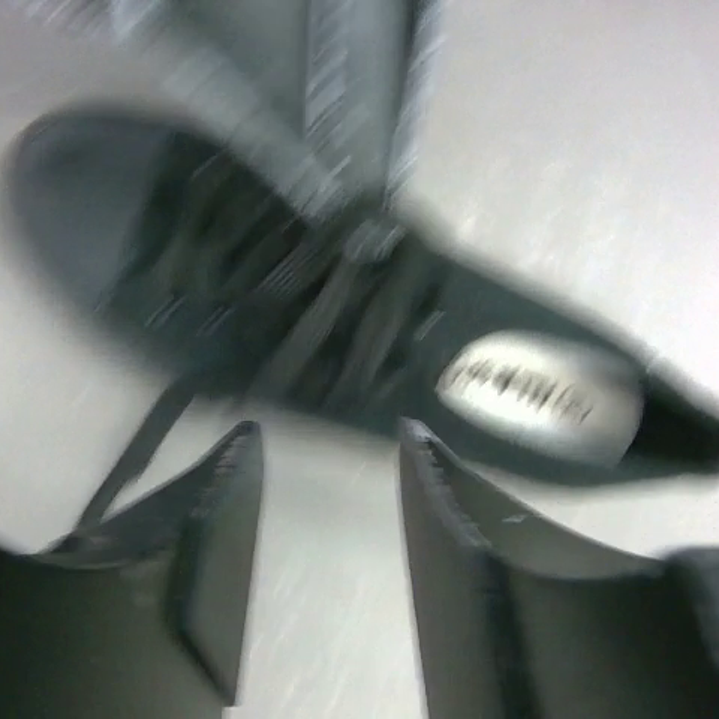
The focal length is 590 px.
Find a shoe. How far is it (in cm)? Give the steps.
Location: (336, 315)
Opposite edges: (8, 200), (704, 473)
Size in pixels = √((704 − 8)² + (473 − 200)²) = 748 px
Physical size ≈ 23.4 cm
Depth = focal length × physical size ÷ size in pixels = 590 × 23.4 ÷ 748 = 18.5 cm
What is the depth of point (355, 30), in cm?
12.7
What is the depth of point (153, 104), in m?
0.23
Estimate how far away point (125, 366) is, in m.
0.23
